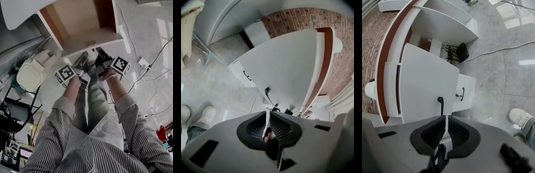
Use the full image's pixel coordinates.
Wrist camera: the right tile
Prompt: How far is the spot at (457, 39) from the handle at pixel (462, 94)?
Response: 715 millimeters.

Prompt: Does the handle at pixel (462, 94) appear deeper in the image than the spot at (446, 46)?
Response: No.

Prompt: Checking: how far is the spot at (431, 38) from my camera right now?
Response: 634 millimeters.

